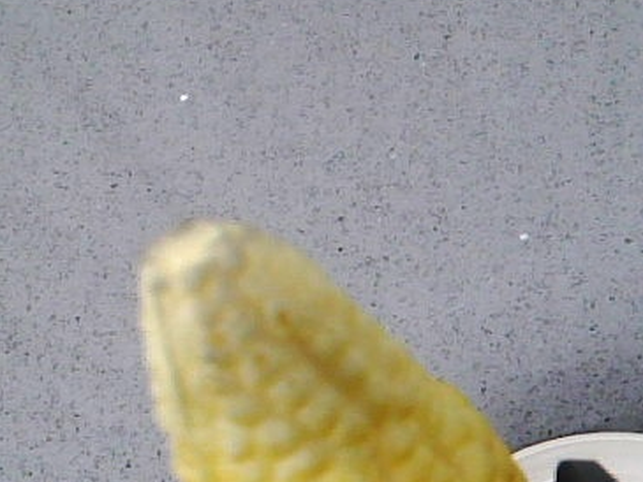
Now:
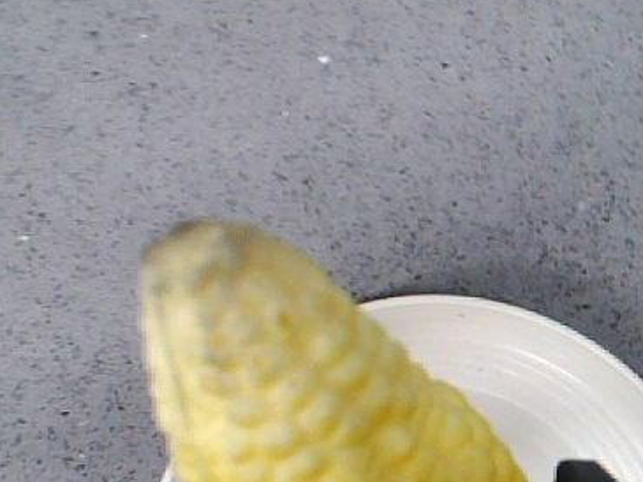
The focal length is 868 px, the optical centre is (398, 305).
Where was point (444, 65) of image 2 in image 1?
[627, 241]
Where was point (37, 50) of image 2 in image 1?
[294, 230]
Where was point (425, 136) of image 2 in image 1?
[611, 299]
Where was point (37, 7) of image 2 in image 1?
[295, 198]
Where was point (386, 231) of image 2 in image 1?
[578, 378]
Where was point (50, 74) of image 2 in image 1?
[302, 249]
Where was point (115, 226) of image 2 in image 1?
hidden
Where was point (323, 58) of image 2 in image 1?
[522, 236]
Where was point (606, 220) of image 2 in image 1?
out of view
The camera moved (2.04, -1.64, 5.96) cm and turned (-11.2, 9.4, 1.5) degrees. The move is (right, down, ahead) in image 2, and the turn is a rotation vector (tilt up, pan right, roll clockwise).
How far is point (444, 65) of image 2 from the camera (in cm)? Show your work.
In image 1: (627, 241)
Lens distortion: small
With the camera's turn undone = (627, 241) rotated by (11.2, -9.4, -1.5) degrees = (481, 66)
Parallax in x = 481 − 444 = 37 px
Pixels from centre = 481 − 398 = 83 px
Depth = (focal length × move right − pixels from centre × move ahead) / parallax = (868 × 2.04 − 83 × 5.96) / 37 = (1770.72 − 494.68) / 37 = 1276.04 / 37 = 34.5 cm
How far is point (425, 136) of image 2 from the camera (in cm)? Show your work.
In image 1: (611, 299)
Lens distortion: small
With the camera's turn undone = (611, 299) rotated by (11.2, -9.4, -1.5) degrees = (465, 125)
Parallax in x = 465 − 425 = 40 px
Pixels from centre = 465 − 398 = 67 px
Depth = (focal length × move right − pixels from centre × move ahead) / parallax = (868 × 2.04 − 67 × 5.96) / 40 = (1770.72 − 399.32) / 40 = 1371.4 / 40 = 34.3 cm
